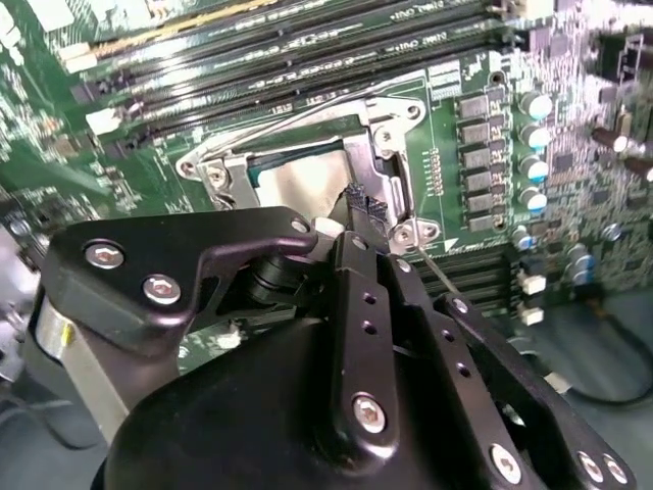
Q1. Need the closer of point (380, 407) and point (539, 110) to the camera.
A1. point (380, 407)

Q2. Depth order question: does point (455, 112) come after point (139, 253) going away from the camera?
A2. yes

Q3. quick check: point (591, 463) or point (348, 86) closer to cam?
A3. point (591, 463)

Q4. Checking: how far is point (315, 193) from my camera right now, in m? Roughly is fine.
A4. 0.17 m

